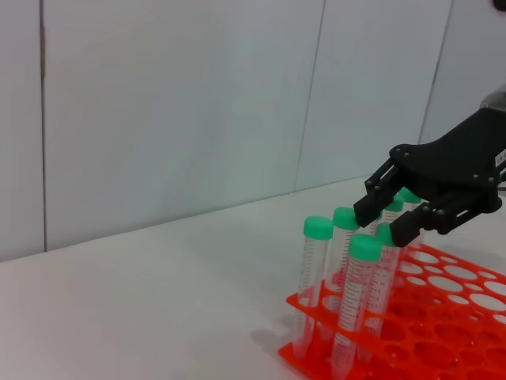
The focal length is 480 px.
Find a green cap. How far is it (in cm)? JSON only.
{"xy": [319, 227], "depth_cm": 33.7}
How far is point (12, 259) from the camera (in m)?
0.48
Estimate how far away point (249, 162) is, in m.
0.66
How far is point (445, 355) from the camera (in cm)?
32.7
